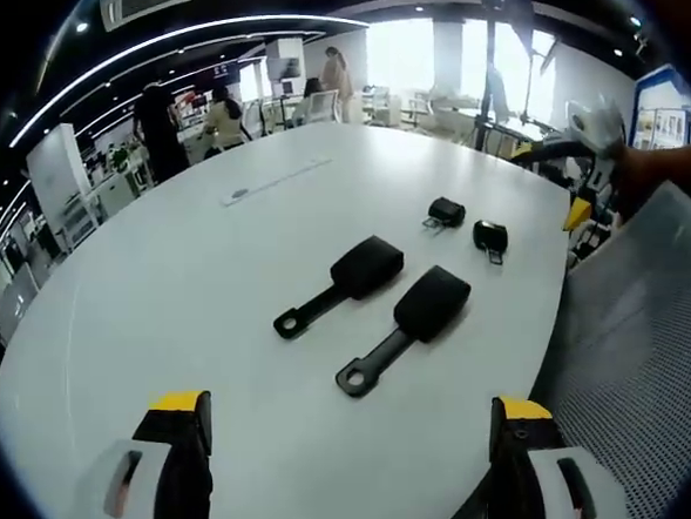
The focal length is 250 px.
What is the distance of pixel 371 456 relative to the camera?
0.457 ft

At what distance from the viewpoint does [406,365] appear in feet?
0.638

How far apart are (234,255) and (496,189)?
501 mm

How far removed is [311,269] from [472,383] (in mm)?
210

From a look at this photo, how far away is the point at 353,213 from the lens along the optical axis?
372 mm

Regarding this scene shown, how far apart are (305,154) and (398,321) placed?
1.778ft

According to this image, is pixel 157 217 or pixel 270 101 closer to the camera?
pixel 157 217

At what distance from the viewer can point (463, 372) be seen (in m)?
0.182

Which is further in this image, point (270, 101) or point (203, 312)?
point (270, 101)

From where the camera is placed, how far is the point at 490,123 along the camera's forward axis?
27.95 inches

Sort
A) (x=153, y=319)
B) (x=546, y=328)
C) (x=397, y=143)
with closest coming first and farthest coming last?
(x=546, y=328), (x=153, y=319), (x=397, y=143)

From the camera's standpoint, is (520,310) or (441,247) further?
(441,247)

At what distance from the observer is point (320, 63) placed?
2596mm

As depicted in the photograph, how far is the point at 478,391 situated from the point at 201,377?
251 millimetres

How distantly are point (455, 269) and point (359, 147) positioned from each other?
0.484 metres

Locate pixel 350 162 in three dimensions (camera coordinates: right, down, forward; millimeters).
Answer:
(10, -222, 538)

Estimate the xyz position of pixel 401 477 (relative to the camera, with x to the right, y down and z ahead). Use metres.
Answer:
(0.041, 0.156, 0.124)

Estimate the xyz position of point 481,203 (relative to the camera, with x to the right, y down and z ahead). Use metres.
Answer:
(0.242, -0.103, 0.388)

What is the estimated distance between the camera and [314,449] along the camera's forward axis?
145mm

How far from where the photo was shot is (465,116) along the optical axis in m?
1.527

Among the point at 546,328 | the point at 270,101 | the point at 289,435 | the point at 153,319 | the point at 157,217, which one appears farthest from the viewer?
the point at 270,101

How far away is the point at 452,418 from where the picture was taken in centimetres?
15.4

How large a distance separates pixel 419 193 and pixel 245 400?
401 mm
